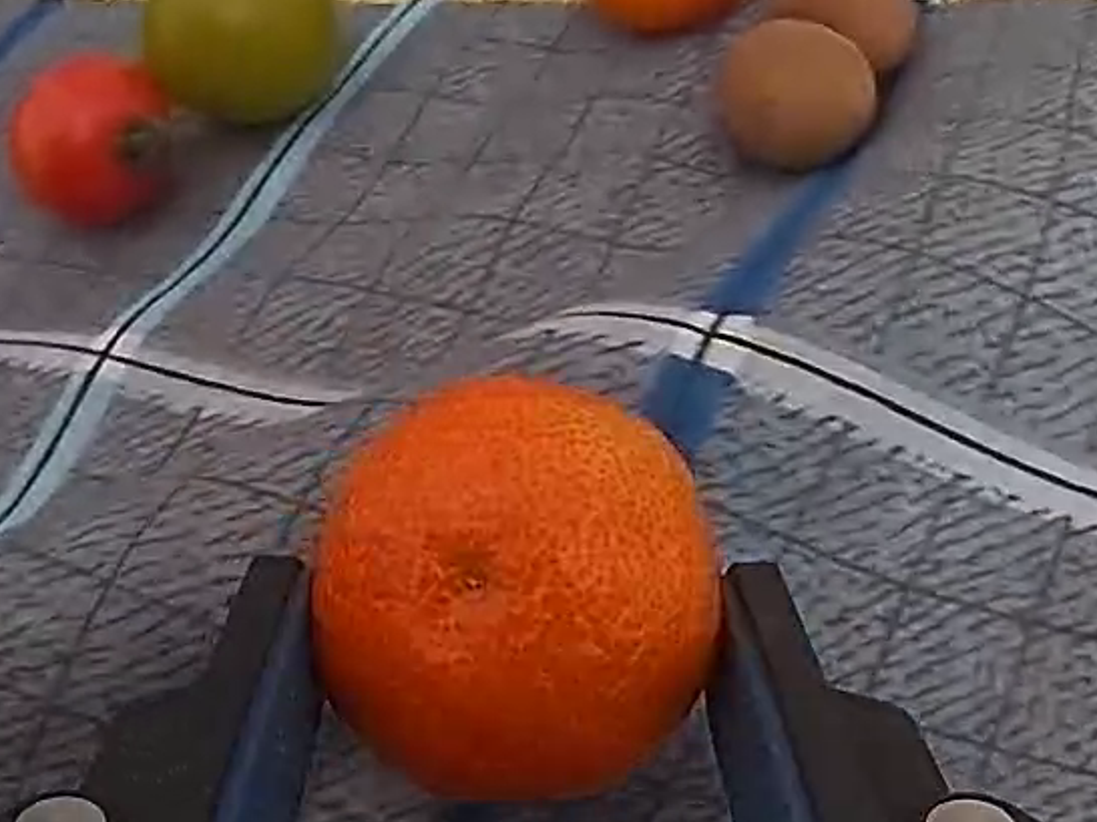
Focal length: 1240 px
Input: With left and right reversed by mistake, which of the red tomato located at (95, 117) or the orange located at (519, 597) would be picked as 'the one on the right'?
Output: the red tomato
Input: If the red tomato located at (95, 117) and the orange located at (519, 597) swapped places, which one would move leftward in the picture, the red tomato located at (95, 117) or the orange located at (519, 597)?
Output: the orange
Input: Reading the picture as a north-up map, is the orange located at (519, 597) further south than the green tomato located at (240, 17)?
Output: yes
Input: If a sensor reports each object's distance from the lens in meters, which reading would be lower, the orange located at (519, 597) or the red tomato located at (95, 117)?
Output: the orange
Input: Cutting a taut straight cable from the camera to each object, which object, the green tomato located at (240, 17) or the orange located at (519, 597), gets the shorter cable?
Output: the orange
